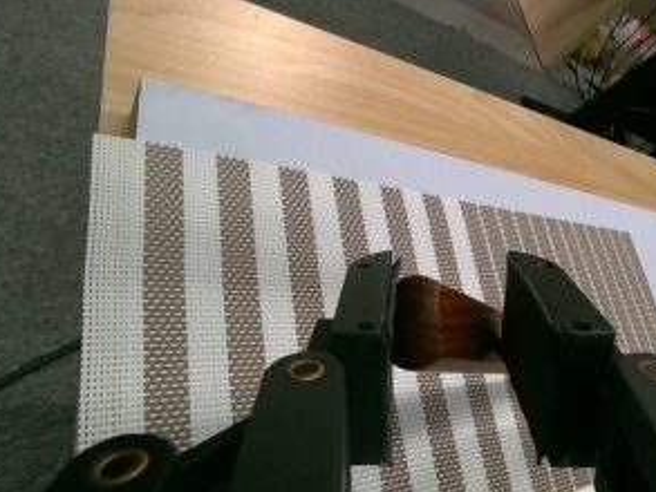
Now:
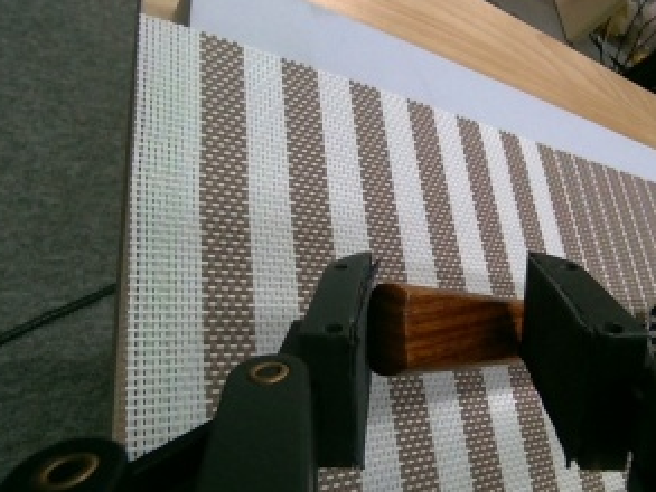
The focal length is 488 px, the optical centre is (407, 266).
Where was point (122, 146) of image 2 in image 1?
hidden
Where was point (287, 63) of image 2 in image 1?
[222, 159]
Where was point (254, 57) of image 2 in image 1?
[192, 157]
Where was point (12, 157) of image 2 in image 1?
[2, 209]
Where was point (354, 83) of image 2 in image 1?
[283, 169]
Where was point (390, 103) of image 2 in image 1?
[316, 183]
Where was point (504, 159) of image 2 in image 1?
[426, 220]
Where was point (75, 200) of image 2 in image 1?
[64, 247]
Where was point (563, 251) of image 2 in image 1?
[482, 298]
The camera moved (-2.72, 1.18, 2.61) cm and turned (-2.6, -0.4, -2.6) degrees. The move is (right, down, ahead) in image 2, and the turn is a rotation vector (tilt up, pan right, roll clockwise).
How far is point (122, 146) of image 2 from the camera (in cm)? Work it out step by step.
In image 1: hidden, so can't triangulate
Estimated depth ≈ 79.4 cm
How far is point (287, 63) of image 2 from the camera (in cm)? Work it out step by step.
In image 1: (222, 159)
Lens distortion: small
With the camera's turn undone = (222, 159) rotated by (2.6, 0.4, 2.6) degrees = (229, 128)
Parallax in y = 128 - 63 = 65 px
Pixels from centre = 128 - 266 = -138 px
Depth = (focal length * move down - pixels from centre * move ahead) / parallax = (488 * 1.18 - (-138) * 2.61) / 65 = (575.84 - (-360.18)) / 65 = 936.02 / 65 = 14.4 cm
